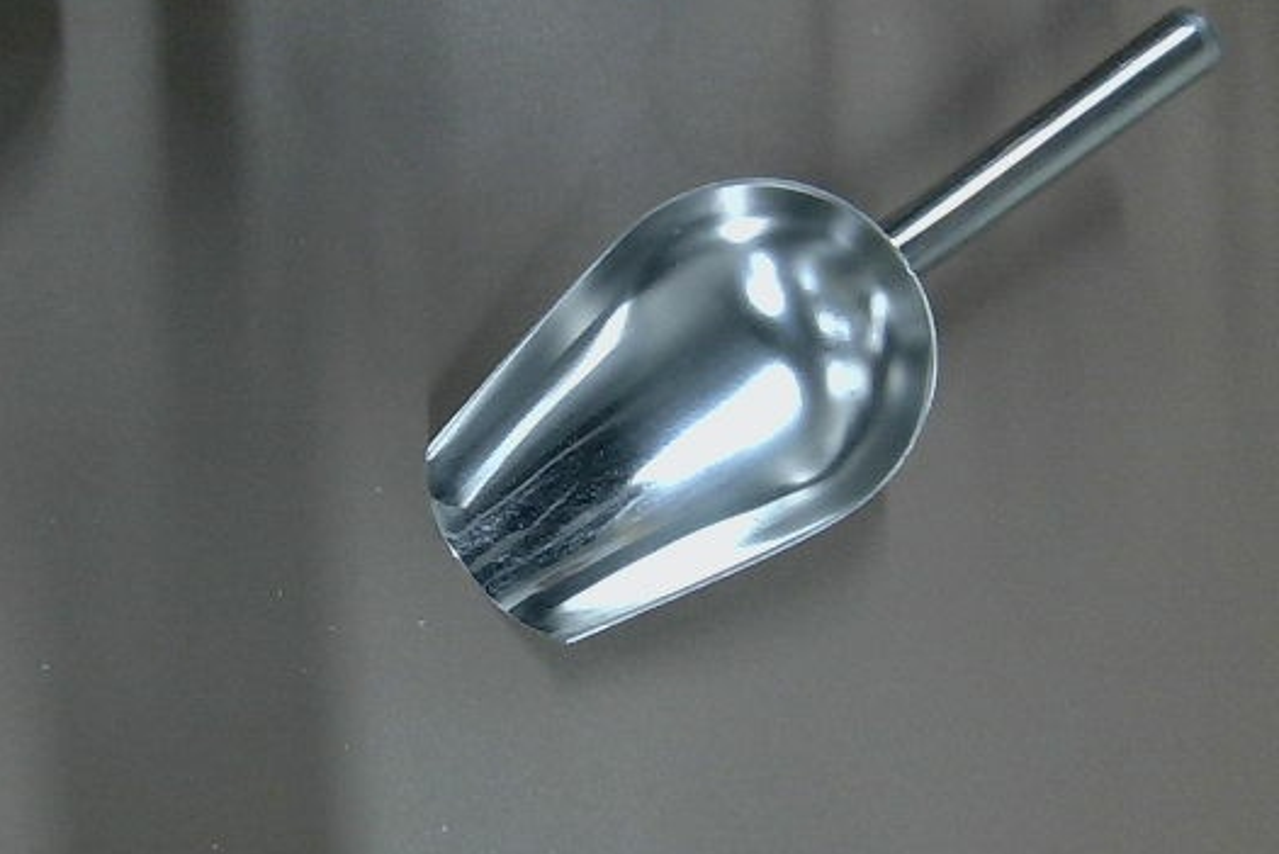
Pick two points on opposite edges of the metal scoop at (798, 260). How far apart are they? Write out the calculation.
True size ≈ 7.9 cm
Edges: (722, 184), (932, 393)
Size in pixels = √((932 - 722)² + (393 - 184)²) = 296 px
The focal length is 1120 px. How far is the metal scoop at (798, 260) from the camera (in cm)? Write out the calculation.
Distance = focal length × true size / size in pixels = 1120 × 7.9 / 296 = 29.9 cm
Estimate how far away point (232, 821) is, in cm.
34.3
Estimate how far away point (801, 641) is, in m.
0.341
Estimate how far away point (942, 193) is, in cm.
29.5
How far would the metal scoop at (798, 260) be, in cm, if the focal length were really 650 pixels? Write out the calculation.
Distance = focal length × true size / size in pixels = 650 × 7.9 / 296 = 17.3 cm
